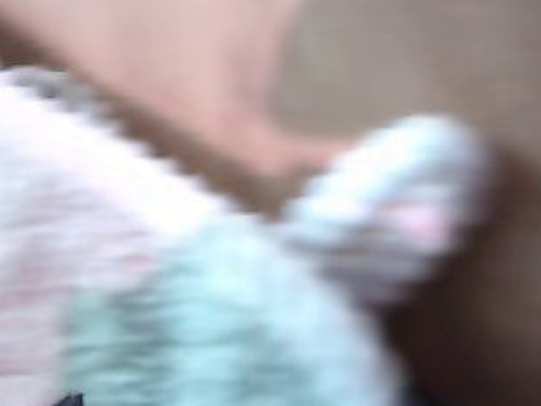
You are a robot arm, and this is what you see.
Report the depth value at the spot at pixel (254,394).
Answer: 115mm
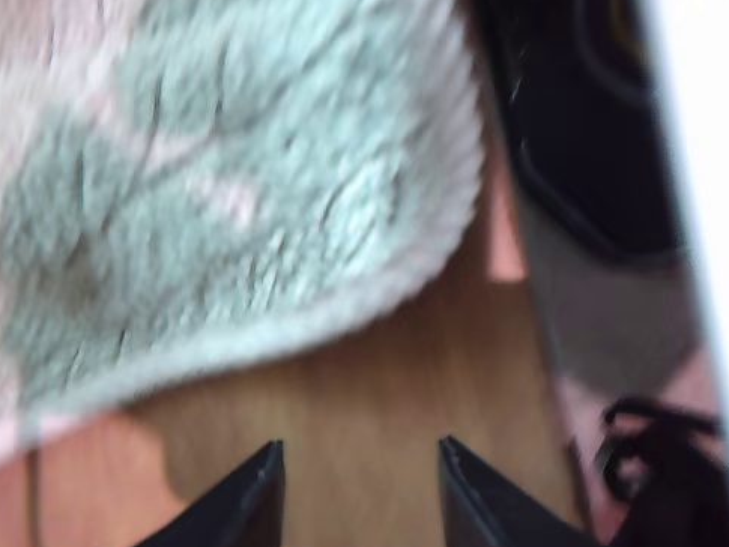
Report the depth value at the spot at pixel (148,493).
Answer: 182mm
